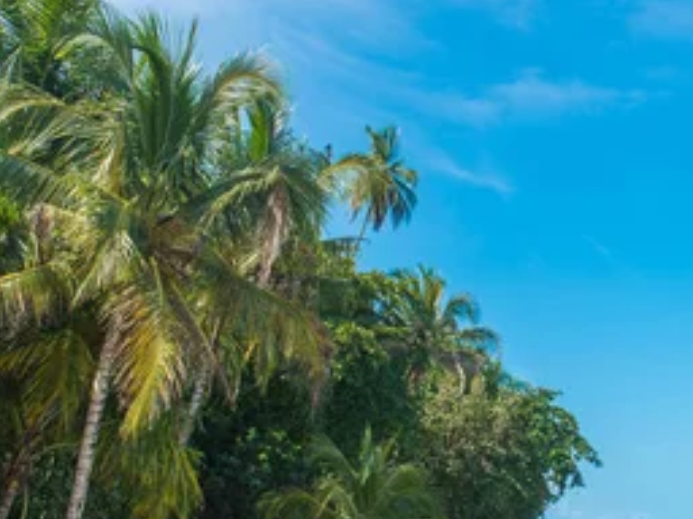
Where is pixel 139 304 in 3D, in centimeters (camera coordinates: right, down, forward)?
(-219, 49, 1153)

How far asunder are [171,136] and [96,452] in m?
4.32

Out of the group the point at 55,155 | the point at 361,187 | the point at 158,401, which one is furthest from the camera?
the point at 361,187

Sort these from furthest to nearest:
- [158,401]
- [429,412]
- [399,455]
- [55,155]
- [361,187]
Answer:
[429,412] > [399,455] > [361,187] > [55,155] > [158,401]

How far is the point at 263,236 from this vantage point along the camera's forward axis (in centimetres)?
1243

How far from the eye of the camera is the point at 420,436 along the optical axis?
3169 centimetres

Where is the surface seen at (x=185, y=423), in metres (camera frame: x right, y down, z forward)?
(-2.39, 2.49, 16.06)

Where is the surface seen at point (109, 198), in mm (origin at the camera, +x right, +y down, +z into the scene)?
(-2520, -652, 11636)

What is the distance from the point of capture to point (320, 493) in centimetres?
1641

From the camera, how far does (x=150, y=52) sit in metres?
12.0

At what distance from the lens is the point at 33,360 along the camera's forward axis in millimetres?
12679

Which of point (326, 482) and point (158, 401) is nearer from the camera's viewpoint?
point (158, 401)

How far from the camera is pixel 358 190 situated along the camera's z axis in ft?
61.6

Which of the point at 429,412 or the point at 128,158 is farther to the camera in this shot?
the point at 429,412

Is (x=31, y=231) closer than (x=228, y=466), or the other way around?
(x=31, y=231)

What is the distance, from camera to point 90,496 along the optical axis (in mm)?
16388

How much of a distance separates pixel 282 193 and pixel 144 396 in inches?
113

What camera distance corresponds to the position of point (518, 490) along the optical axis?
33.8m

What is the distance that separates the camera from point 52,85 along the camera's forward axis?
16533 millimetres

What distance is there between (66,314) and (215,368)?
6.21 ft

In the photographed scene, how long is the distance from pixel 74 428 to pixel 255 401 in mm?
8551

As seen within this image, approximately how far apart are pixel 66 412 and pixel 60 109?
12.0ft

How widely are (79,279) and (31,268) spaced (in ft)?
1.83
